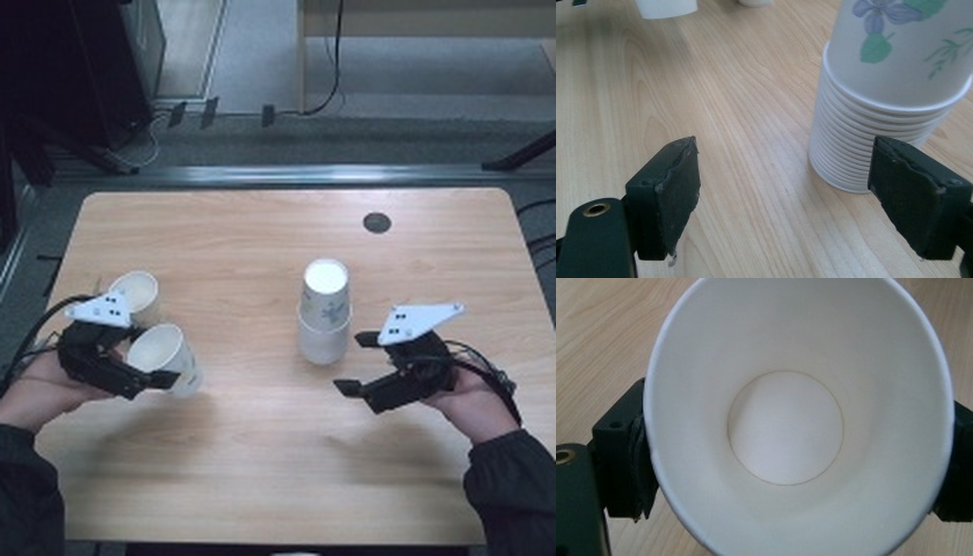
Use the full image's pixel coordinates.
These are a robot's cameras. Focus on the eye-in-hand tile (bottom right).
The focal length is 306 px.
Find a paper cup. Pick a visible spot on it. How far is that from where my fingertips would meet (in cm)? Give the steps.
Where the fingertips would meet: pixel (772, 392), depth ≈ 11.2 cm
Paper cup: pixel (799, 402), depth ≈ 13.0 cm
Ahead = object depth - fingertip depth = 13.0 - 11.2 = 1.8 cm
Right of the fingertips ≈ 1.3 cm
Down from the fingertips ≈ 0.4 cm
Total distance = sqrt(ahead^2 + right^2 + down^2) = sqrt(1.8^2 + 1.3^2 + 0.4^2) = 2.3 cm
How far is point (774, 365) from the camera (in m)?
0.130
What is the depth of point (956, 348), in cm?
26.2
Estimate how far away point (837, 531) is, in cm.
7.3
